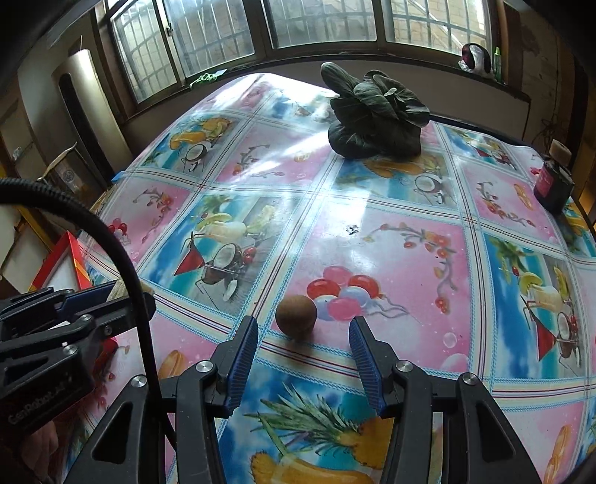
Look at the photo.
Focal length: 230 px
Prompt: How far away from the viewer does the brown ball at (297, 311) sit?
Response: Roughly 118 mm from the viewpoint.

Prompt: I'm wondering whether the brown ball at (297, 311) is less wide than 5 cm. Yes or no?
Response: yes

